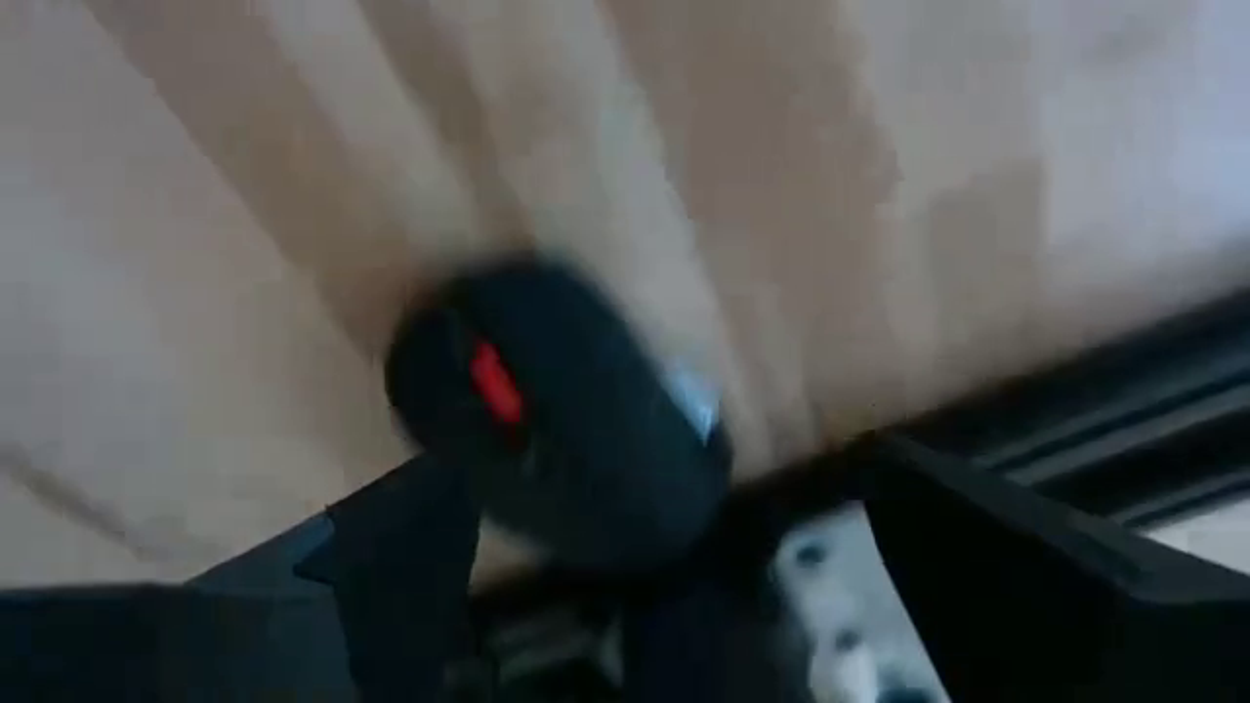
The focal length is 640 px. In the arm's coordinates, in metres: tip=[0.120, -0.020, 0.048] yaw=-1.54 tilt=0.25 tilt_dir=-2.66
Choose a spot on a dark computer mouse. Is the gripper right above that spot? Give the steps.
Dark computer mouse: at (528, 387)
Going straight down, the gripper lands at: (644, 302)
Gap right in the picture ≈ -0.028 m
Gap up in the picture ≈ -0.005 m
Picture right, in the arm's axes = (cos(yaw), sin(yaw)) = (cos(-1.54), sin(-1.54)) = (0.031, -1.000)
Picture up, in the arm's axes = (-sin(yaw), cos(yaw)) = (1.000, 0.031)
Move = gap right × picture right + gap up × picture up = -0.028 × (0.031, -1.000) + (-0.005) × (1.000, 0.031) = (-0.006, 0.028) m
Goal = tip + move = (0.120, -0.020) + (-0.006, 0.028) = (0.114, 0.008) m
Distance to move = √((-0.006)² + 0.028²) = 0.029 m
Lined up (within 0.02 m)? 0.029 ≥ 0.02, so no
